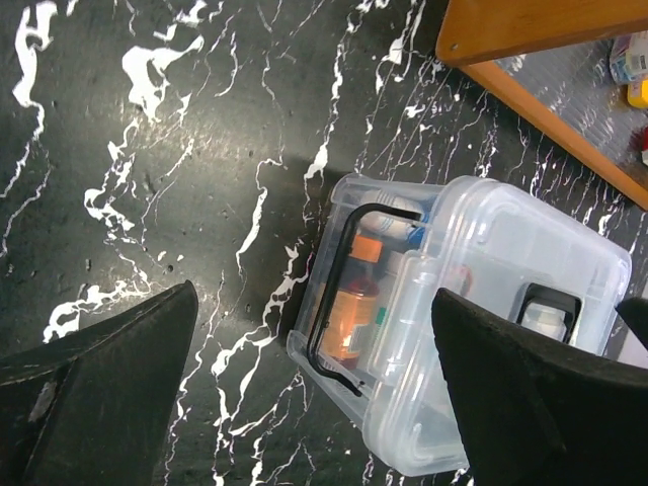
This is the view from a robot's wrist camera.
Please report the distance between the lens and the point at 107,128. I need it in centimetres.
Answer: Around 21.8 cm.
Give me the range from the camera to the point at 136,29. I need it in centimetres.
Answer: 21.5 cm, roughly.
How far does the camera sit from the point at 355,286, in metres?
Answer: It's about 0.283 m away.
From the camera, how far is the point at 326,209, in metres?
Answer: 0.306 m.
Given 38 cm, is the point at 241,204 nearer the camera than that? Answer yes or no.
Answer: yes
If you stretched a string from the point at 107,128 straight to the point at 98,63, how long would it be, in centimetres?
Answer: It's about 3.3 cm.
